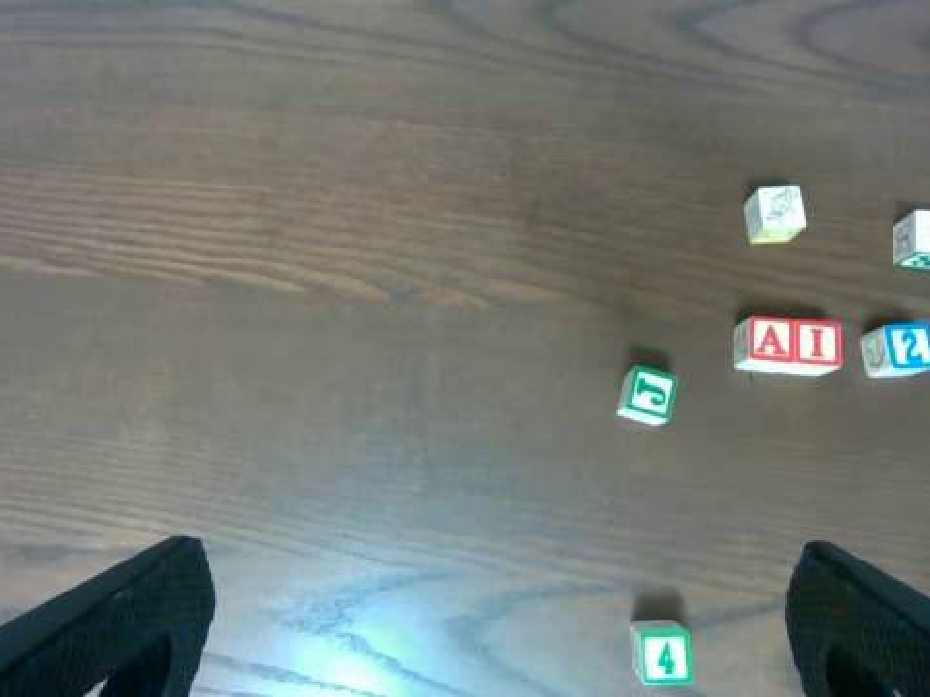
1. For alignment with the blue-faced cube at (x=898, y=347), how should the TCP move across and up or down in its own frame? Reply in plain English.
The alignment correction needed for the blue-faced cube at (x=898, y=347) in the tool frame is 262 millimetres right and 105 millimetres down.
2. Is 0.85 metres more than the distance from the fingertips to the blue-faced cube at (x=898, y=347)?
yes
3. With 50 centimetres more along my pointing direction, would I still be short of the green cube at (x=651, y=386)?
no
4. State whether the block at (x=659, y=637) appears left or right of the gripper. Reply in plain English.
From the hand's current position, the block at (x=659, y=637) is to the right.
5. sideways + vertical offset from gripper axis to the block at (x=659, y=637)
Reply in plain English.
The sideways and vertical offset from the gripper's axis to the block at (x=659, y=637) is 98 millimetres right and 244 millimetres down.
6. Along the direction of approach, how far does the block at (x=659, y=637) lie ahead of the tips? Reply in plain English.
To be level with the block at (x=659, y=637), the gripper must still advance 187 millimetres.
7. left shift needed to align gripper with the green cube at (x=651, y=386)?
no
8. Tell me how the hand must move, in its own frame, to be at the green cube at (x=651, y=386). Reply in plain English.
The hand-frame displacement from the fingertips to the green cube at (x=651, y=386) is 101 millimetres right, 126 millimetres down and 281 millimetres forward.
